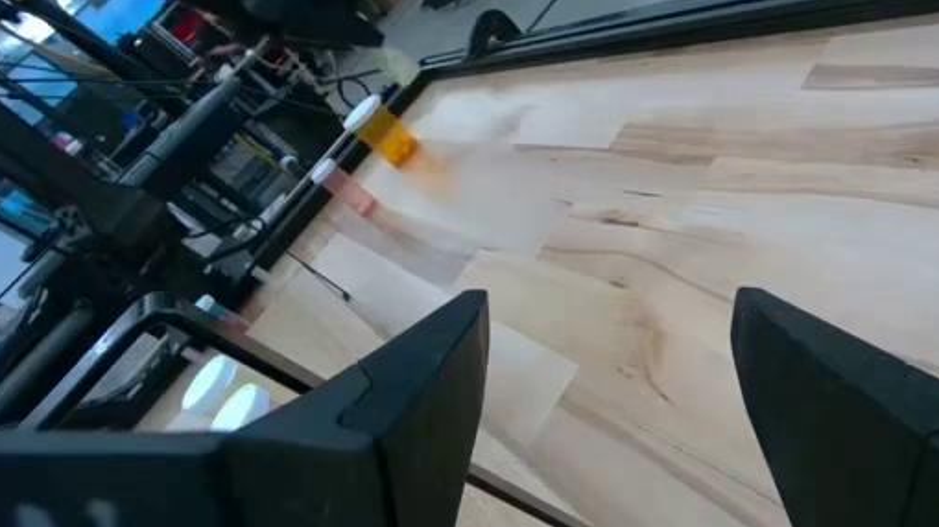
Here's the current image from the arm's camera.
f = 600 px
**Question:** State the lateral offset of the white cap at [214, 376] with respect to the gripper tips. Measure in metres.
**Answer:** left: 0.163

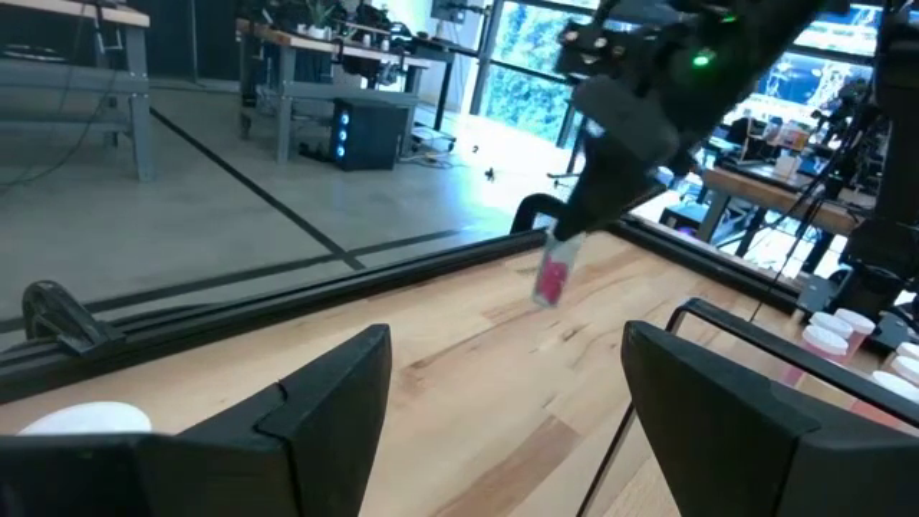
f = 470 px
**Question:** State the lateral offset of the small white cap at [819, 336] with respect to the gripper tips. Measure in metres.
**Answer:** right: 0.272

